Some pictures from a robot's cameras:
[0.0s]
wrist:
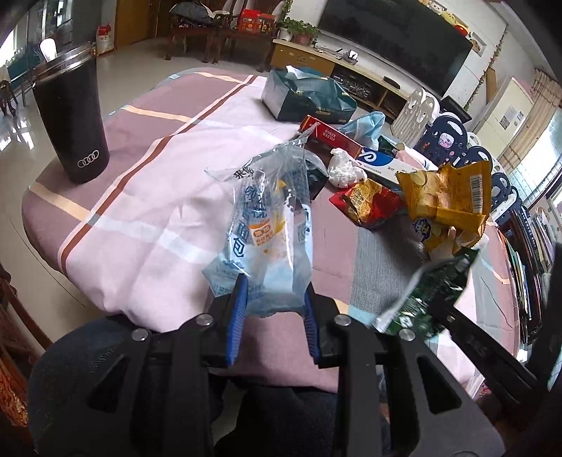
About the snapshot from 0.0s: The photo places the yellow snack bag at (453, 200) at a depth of 17.7 cm.
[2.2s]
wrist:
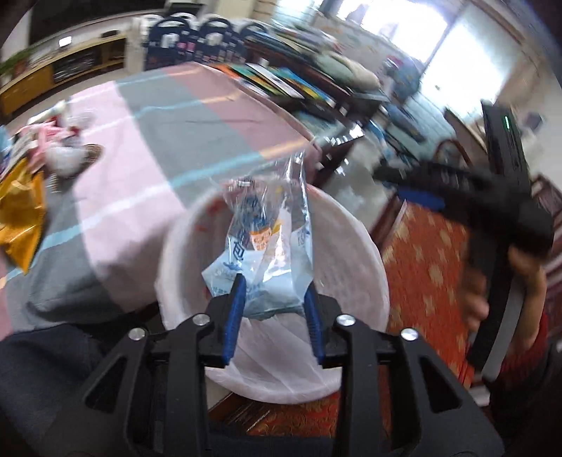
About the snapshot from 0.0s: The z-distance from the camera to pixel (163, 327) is 13.3 cm.
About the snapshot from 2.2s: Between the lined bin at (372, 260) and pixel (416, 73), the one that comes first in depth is the lined bin at (372, 260).
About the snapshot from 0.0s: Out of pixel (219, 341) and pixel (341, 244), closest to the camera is pixel (219, 341).
